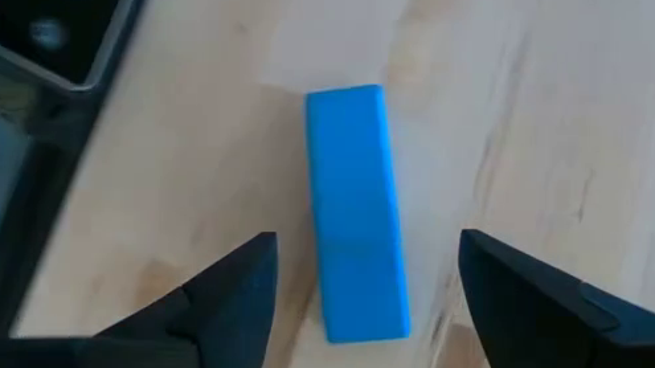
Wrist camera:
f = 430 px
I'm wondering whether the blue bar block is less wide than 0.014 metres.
no
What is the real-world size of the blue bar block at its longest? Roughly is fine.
0.08 metres
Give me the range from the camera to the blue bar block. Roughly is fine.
0.13 metres
